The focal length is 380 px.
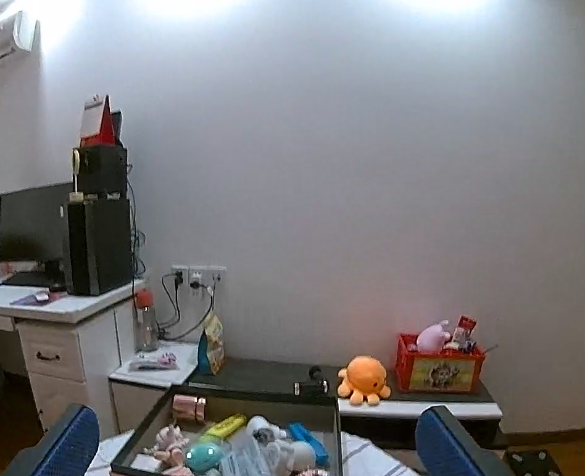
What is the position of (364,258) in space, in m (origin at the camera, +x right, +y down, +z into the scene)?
(0.285, 0.079, 1.494)

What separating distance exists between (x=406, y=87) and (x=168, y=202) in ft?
3.627

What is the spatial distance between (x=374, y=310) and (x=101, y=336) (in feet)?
3.488

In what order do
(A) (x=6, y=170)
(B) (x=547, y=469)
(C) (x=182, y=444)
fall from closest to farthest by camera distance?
1. (C) (x=182, y=444)
2. (B) (x=547, y=469)
3. (A) (x=6, y=170)

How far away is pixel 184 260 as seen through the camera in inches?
61.92

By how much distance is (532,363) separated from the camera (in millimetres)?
1434

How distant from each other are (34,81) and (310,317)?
75.17 inches

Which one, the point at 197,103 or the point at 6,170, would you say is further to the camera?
the point at 6,170

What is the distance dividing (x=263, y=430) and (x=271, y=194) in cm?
113.3

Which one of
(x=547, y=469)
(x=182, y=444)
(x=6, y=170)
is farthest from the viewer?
(x=6, y=170)

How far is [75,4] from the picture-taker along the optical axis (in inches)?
61.50

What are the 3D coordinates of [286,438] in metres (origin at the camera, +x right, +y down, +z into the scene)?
(-0.005, 0.289, 0.498)

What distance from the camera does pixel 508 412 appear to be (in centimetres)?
145.5

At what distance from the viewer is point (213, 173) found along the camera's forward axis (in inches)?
60.50

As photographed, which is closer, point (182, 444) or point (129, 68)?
point (182, 444)

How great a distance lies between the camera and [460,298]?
1.461 metres

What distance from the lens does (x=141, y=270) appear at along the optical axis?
5.248ft

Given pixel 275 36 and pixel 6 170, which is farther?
pixel 6 170

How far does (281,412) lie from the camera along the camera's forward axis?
1.831 ft

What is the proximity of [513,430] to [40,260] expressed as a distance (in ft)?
7.893

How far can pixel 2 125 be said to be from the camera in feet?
5.441

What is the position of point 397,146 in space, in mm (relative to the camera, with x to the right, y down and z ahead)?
(419, -374, 1451)

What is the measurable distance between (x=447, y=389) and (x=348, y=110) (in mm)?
1138
